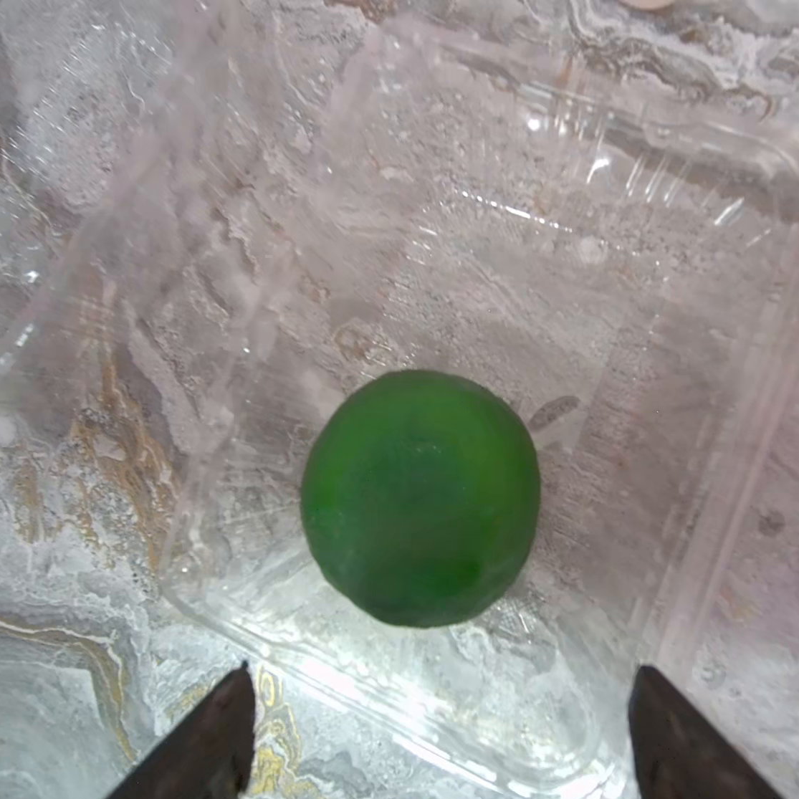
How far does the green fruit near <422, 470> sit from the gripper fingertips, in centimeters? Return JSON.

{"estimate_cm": 5.0}

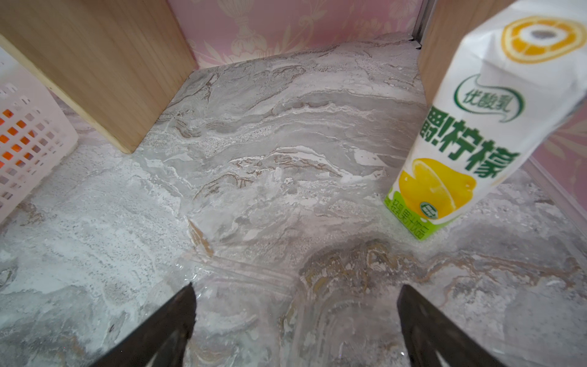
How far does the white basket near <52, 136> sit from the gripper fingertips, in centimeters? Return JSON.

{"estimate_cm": 35.6}

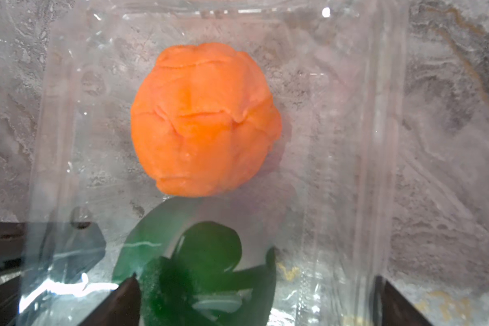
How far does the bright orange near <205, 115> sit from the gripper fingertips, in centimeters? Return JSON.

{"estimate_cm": 6.5}

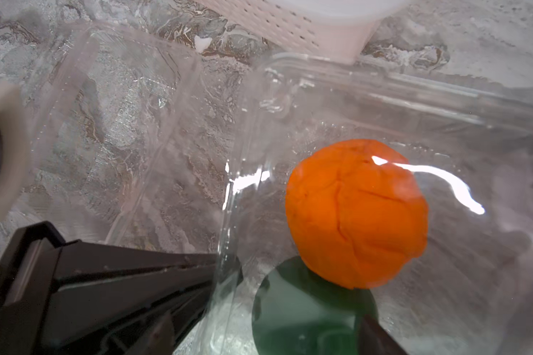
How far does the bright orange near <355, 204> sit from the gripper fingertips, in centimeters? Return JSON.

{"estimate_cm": 6.3}

